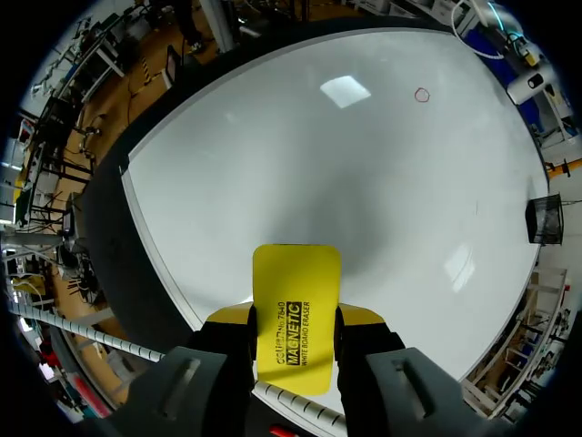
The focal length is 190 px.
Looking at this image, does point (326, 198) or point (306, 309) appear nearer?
point (306, 309)

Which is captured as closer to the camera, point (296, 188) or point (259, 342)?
point (259, 342)

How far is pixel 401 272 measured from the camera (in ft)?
0.515

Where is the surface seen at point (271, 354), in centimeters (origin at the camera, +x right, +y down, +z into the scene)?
(-1.3, 7.2, 8.6)

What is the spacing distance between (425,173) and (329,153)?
105 millimetres

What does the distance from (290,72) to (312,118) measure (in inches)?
3.00

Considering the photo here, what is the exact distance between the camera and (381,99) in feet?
0.553

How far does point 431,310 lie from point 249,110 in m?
0.287

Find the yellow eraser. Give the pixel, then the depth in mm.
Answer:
(296, 301), 91 mm

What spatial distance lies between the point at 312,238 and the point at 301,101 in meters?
0.139

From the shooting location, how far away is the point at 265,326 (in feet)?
0.291

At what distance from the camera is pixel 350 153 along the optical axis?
16.5 cm

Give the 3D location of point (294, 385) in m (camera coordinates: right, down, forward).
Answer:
(-0.001, 0.096, 0.083)

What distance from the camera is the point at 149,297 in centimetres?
16.0

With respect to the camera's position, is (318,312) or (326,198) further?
(326,198)

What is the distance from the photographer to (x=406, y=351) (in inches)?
1.97

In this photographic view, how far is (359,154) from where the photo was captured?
165 millimetres

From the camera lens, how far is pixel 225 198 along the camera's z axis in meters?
0.164
